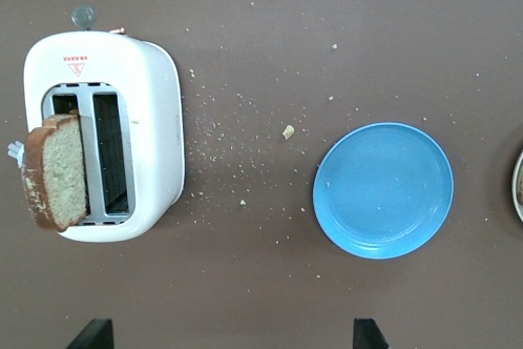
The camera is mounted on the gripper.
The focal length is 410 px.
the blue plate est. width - 19.8 cm.
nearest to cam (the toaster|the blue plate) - The toaster.
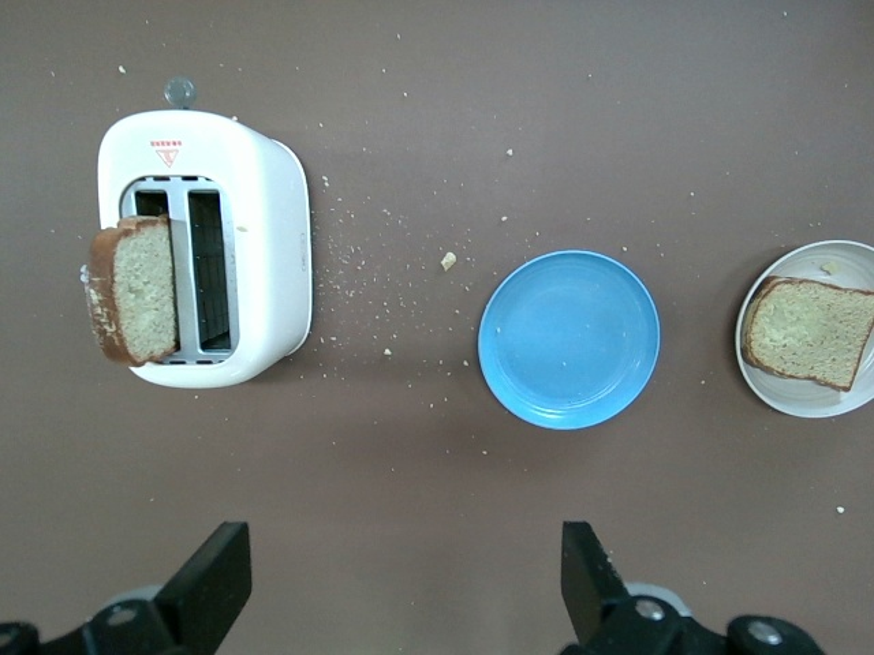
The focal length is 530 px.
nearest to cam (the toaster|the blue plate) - The toaster.
